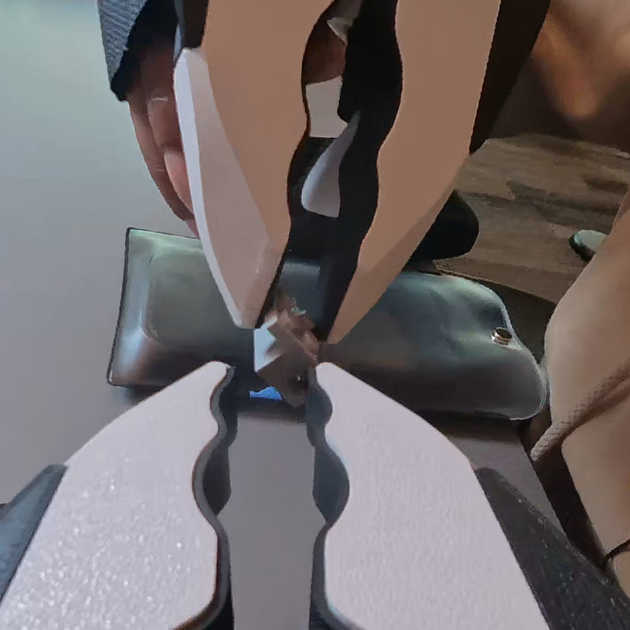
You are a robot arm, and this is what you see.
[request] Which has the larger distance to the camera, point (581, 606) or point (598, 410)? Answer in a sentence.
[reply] Between point (581, 606) and point (598, 410), the object deeper in the scene is point (598, 410).
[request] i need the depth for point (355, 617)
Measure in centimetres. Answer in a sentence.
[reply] Relative to the camera, point (355, 617) sits at a depth of 6.6 centimetres.
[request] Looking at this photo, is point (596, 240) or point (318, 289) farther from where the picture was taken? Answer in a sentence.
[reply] Checking point (596, 240) against point (318, 289), the farther from the camera turns out to be point (596, 240).
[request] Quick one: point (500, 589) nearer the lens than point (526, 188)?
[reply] yep
